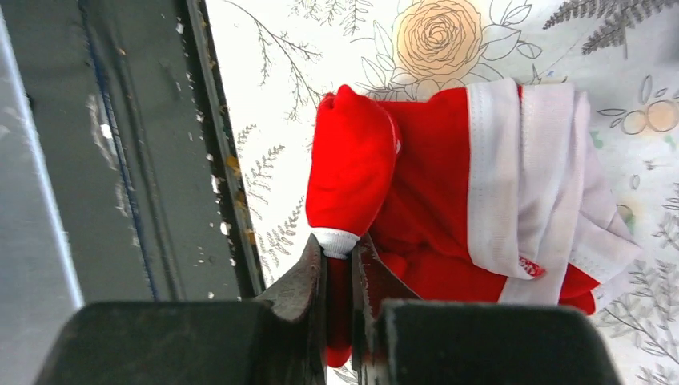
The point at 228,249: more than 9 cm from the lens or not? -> Yes.
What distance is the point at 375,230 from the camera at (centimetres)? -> Approx. 15.0 cm.
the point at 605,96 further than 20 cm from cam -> No.
